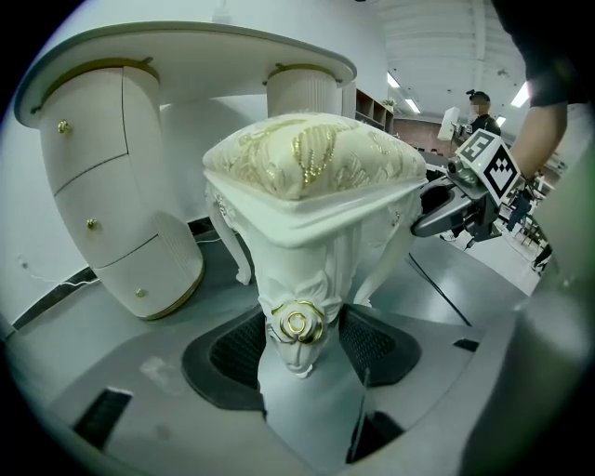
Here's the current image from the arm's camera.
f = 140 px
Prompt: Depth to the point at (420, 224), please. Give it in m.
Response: Looks like 0.158m.

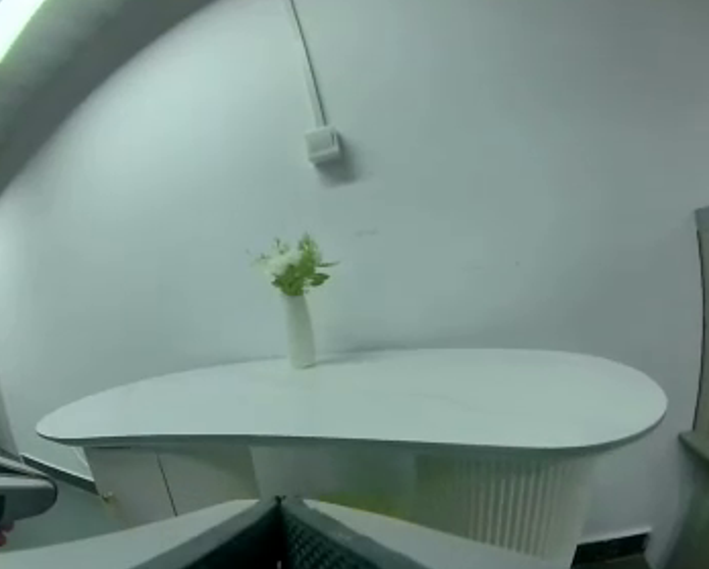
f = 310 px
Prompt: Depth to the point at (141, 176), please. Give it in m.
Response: Looks like 0.976m.

